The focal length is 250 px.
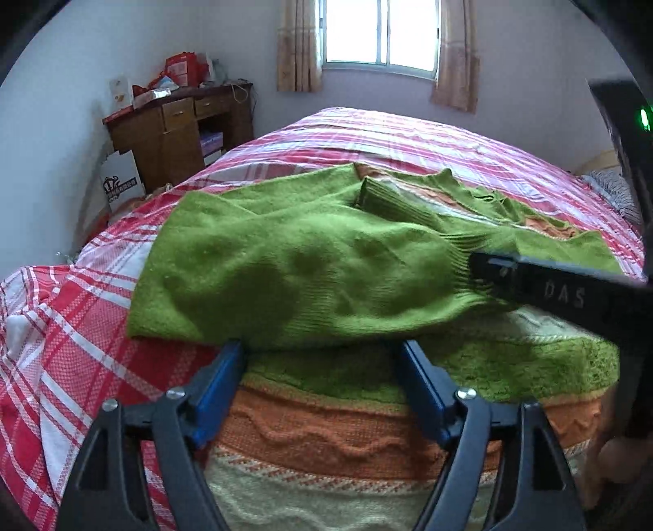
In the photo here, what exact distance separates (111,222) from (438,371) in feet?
5.474

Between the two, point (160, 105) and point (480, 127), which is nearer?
point (160, 105)

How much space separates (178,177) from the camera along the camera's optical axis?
4.173ft

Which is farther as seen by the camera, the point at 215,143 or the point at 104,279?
the point at 215,143

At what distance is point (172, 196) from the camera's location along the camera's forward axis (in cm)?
25.3

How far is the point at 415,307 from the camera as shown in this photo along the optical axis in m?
0.127

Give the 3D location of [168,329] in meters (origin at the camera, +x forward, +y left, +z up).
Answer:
(0.108, 0.077, -0.026)

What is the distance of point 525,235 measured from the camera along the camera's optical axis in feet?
0.629

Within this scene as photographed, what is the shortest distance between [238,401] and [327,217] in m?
0.117

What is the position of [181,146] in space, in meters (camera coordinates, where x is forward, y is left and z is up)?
(1.197, 0.836, 0.798)

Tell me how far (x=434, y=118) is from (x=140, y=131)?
2138 mm

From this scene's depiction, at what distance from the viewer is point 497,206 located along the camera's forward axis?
24.9 cm

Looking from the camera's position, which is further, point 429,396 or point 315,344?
point 315,344

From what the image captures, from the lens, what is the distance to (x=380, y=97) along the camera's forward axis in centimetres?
159.5

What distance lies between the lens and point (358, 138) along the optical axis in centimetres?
43.6

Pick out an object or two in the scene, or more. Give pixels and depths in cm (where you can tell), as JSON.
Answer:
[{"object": "pillow", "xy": [612, 191]}, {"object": "wooden desk", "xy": [179, 126], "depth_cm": 111.4}, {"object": "white bag", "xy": [122, 184], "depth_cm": 116.0}]

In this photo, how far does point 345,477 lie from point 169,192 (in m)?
0.329

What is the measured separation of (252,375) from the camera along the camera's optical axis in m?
0.100
